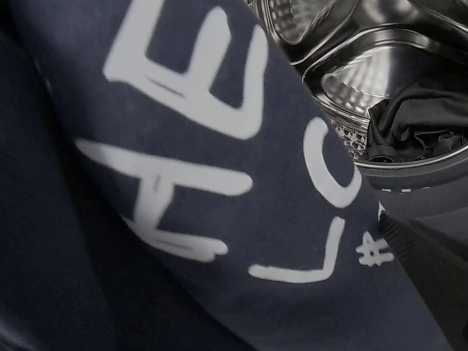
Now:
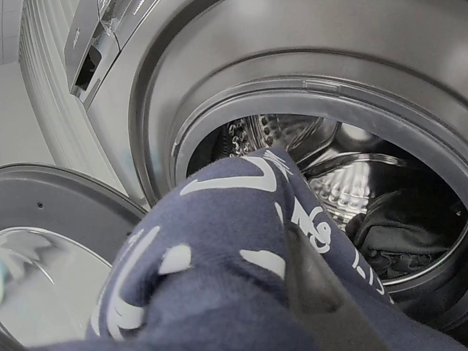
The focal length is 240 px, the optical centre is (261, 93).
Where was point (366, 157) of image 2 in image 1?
[391, 39]
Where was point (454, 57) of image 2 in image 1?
out of view
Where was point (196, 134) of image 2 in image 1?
out of view
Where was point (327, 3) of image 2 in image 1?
out of view
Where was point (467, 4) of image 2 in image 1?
out of view
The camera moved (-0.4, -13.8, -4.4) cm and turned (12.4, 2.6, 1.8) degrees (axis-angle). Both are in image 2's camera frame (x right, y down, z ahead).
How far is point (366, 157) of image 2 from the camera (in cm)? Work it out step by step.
Same point in image 1: (391, 39)
Lens distortion: too large to triangulate
Estimated depth ≈ 42.7 cm
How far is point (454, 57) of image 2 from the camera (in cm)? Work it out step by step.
Same point in image 1: out of view, so can't triangulate
Estimated depth ≈ 9.7 cm
